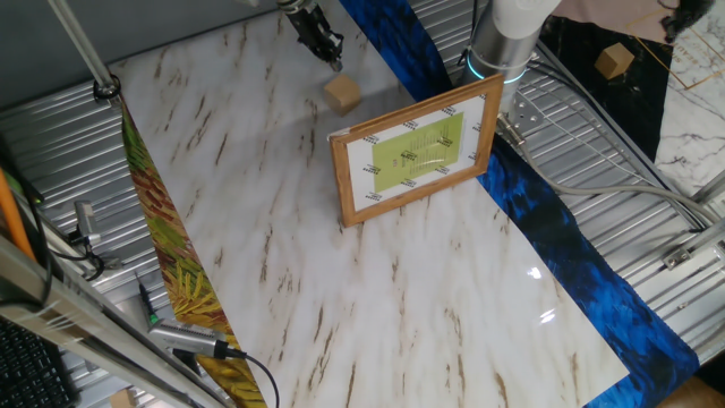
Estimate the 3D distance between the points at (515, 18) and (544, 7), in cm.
5.0
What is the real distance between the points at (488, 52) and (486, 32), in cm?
4.2
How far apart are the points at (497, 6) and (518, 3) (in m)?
0.035
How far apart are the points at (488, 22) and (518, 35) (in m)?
0.060
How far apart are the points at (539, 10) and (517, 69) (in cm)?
15.9
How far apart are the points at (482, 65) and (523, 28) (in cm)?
12.5
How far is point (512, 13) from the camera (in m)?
0.914
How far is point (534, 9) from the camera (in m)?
0.903
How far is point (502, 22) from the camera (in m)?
0.941
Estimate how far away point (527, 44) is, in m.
0.990
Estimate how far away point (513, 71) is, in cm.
105.3
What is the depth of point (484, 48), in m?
1.021
